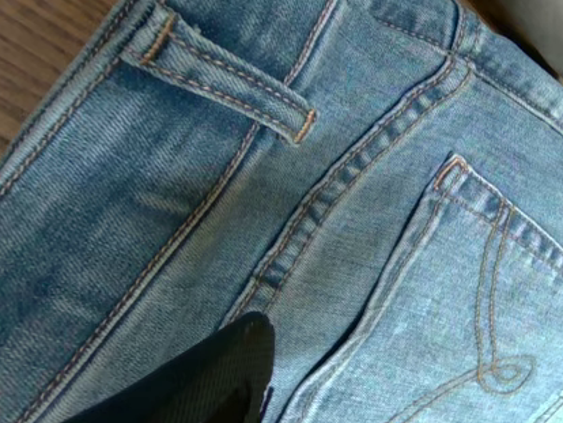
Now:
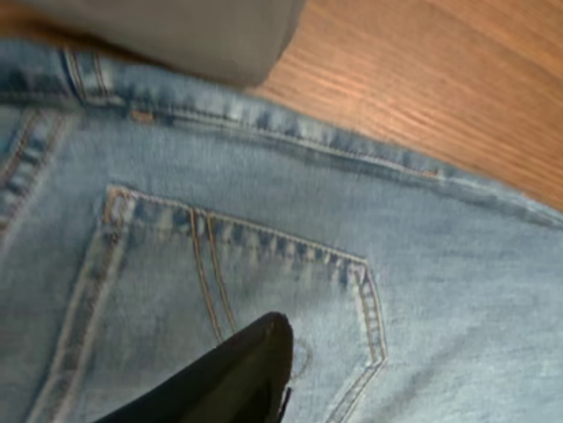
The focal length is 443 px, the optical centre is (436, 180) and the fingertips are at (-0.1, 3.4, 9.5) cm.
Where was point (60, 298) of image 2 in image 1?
[382, 257]
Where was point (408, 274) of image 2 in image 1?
out of view
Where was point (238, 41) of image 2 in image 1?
out of view
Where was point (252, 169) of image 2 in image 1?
out of view
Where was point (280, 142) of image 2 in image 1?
out of view
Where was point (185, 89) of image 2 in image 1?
[531, 74]
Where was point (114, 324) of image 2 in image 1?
[403, 294]
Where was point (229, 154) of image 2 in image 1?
[559, 152]
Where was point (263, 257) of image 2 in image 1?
[536, 263]
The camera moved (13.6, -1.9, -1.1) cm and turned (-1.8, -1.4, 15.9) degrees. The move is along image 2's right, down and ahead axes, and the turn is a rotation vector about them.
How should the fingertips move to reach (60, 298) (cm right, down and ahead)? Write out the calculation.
Match in image 1: (382, 257)
Lens distortion: small
With the camera's turn undone = (382, 257) rotated by (1.8, 1.4, -15.9) degrees = (414, 253)
Disparity in x = 414 − 60 = 354 px
Pixels from centre = 414 − 436 = -22 px
Depth = (focal length × move right − pixels from centre × move ahead) ÷ disparity = (443 × 13.6 − (-22) × (-1.1)) ÷ 354 = (6024.8 − 24.2) ÷ 354 = 6000.6 ÷ 354 = 17.0 cm
Right of the camera ≈ -14.6 cm
Down from the camera ≈ 4.6 cm
From the fingertips = (right, down, depth) − fingertips = (-14.6, 4.6, 17.0) − (-0.1, 3.4, 9.5) = (-14.5, 1.2, 7.5) cm
Would the fingertips close on that exact spot? no
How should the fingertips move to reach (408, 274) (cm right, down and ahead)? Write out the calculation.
Match in image 1: out of view, so can't triangulate
Depth by eye ≈ 25.0 cm
Right of the camera = (x − centre x) × depth ÷ focal length = (408 − 436) × 25.0 ÷ 443 = -1.6 cm
Down from the camera = (y − centre y) × depth ÷ focal length = (274 − 180) × 25.0 ÷ 443 = 5.3 cm
From the fingertips = (right, down, depth) − fingertips = (-1.6, 5.3, 25.0) − (-0.1, 3.4, 9.5) = (-1.5, 1.9, 15.5) cm
Would the fingertips close on that exact spot? no
